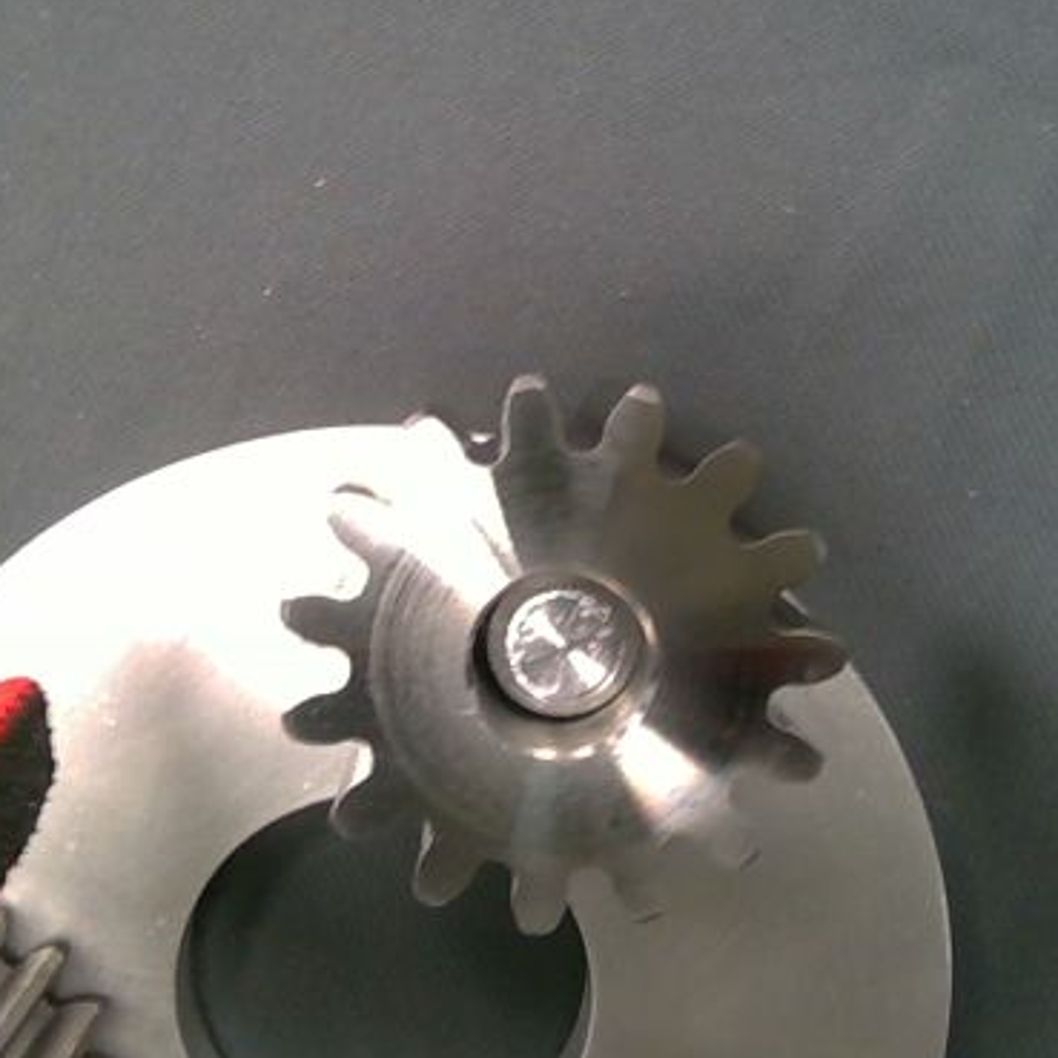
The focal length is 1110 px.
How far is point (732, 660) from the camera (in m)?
0.09
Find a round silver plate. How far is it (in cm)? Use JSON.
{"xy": [781, 1002], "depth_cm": 12.6}
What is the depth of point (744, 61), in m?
0.13
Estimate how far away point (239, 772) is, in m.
0.12
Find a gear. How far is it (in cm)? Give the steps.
Position in the image: (569, 643)
Endpoints: (333, 812), (760, 539)
Span in the image = sqrt((760 - 333)^2 + (812 - 539)^2) = 507 px
Actual span ≈ 4.2 cm
Depth = focal length * actual span / span in the image = 1110 * 4.2 / 507 = 9.2 cm
